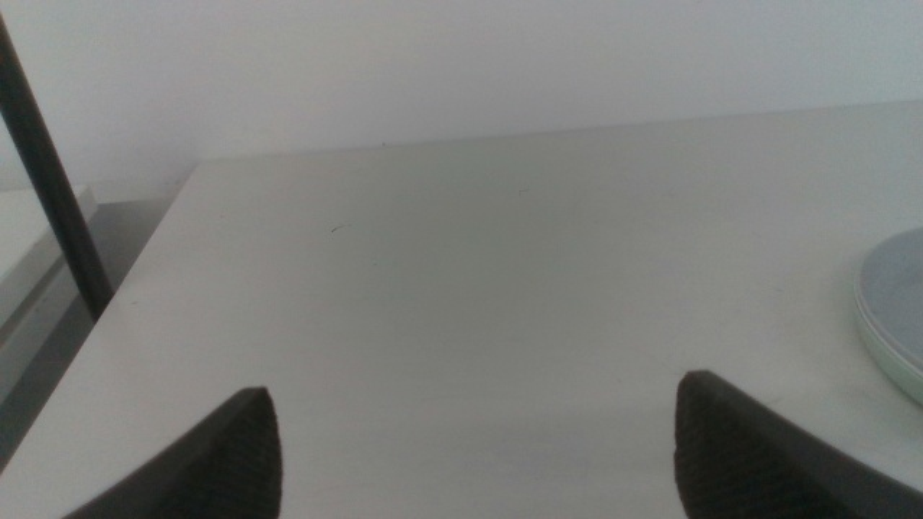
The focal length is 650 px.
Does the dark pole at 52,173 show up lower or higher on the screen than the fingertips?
In the camera image, the dark pole at 52,173 appears higher than the fingertips.
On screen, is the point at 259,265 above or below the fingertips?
In the picture, the point at 259,265 is above the fingertips.
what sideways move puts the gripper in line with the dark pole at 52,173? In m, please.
That's 0.244 meters left.
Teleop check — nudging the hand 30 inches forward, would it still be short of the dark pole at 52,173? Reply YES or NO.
NO
